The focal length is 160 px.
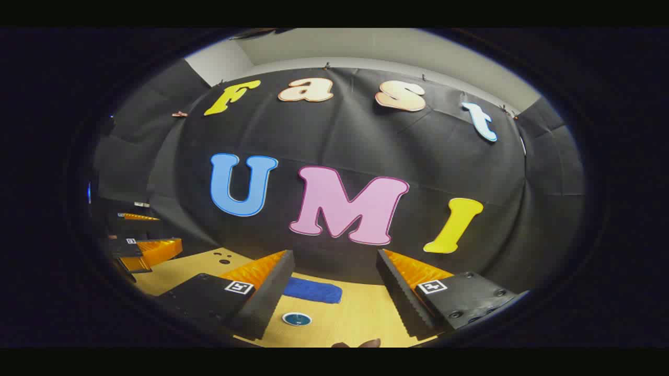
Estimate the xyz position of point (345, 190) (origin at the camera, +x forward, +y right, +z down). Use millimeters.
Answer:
(517, 34, -38)

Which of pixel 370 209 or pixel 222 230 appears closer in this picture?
pixel 370 209

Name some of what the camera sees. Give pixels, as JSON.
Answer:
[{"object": "coaster", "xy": [297, 318]}]

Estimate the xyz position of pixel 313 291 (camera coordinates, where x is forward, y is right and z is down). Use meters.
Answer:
(0.570, -0.093, 0.445)

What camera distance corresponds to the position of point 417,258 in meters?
0.550

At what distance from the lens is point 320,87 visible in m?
0.472

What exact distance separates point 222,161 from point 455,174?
0.963 metres

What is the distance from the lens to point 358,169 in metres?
0.507

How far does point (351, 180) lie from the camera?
0.512 meters

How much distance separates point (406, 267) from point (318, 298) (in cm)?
59.1

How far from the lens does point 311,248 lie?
0.570 m

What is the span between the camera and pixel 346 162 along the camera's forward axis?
0.506 m

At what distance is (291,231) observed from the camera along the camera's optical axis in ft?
1.841

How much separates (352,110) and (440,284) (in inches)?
23.34

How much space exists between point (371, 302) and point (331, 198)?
54.8 centimetres

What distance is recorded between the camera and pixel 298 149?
51.2 cm

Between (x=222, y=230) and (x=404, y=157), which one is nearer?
(x=404, y=157)
